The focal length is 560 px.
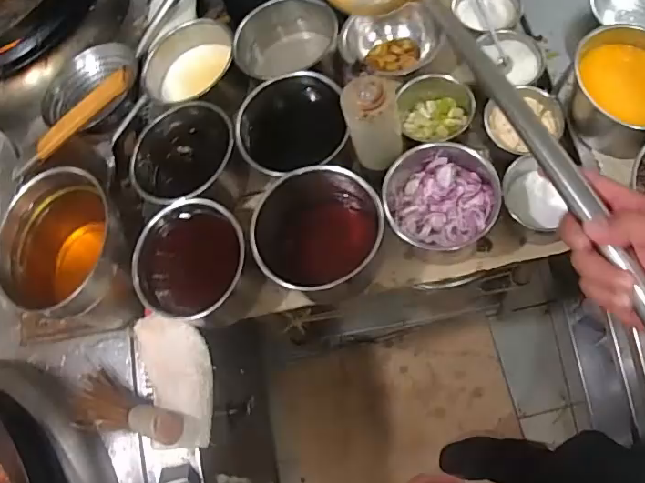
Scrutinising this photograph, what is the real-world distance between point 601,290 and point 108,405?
0.831m

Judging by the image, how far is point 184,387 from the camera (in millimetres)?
831

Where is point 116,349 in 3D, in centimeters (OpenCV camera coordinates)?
(-38.1, 19.3, 96.5)

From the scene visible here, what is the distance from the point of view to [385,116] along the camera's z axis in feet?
2.352

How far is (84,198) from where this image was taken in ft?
4.229

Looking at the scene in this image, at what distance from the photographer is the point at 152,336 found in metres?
0.876

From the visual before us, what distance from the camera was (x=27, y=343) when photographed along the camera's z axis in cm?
102.4

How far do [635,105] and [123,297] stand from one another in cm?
87.8

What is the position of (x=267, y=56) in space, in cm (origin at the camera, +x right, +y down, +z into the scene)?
(-10.6, -33.5, 98.4)

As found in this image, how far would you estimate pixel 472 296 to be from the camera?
1.274 m

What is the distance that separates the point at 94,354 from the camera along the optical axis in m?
0.969

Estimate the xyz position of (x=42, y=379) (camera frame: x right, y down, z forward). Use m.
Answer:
(-0.552, 0.257, 0.971)

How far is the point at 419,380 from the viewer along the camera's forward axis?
5.059 ft

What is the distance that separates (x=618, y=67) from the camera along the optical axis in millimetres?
694
